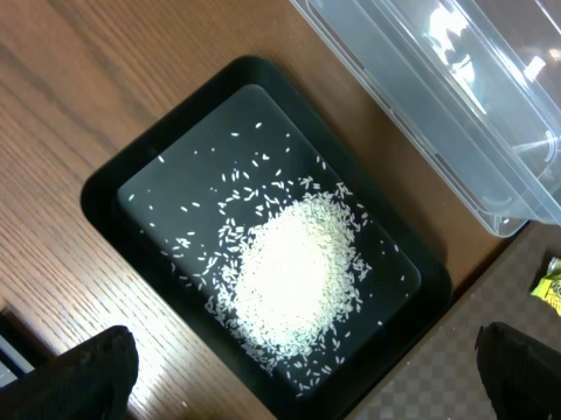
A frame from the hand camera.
<question>What's the camera's distance to the spot at (513, 155), in cm? Return JSON.</question>
<answer>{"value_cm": 25.9}</answer>
<question>What distance is there between the spot at (261, 289) and the spot at (523, 239), in cm? Return JSON.</question>
<answer>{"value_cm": 26.2}</answer>
<question>Report the depth value at the spot at (518, 123). Report lengths in cm. Return JSON.</question>
<answer>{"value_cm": 36.4}</answer>
<question>Depth estimate for the spot at (291, 380), please. Report lengths in cm. Return JSON.</question>
<answer>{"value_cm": 33.8}</answer>
<question>I need to know: is the spot at (334, 394) over 26 cm from the camera? Return JSON.</question>
<answer>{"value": true}</answer>
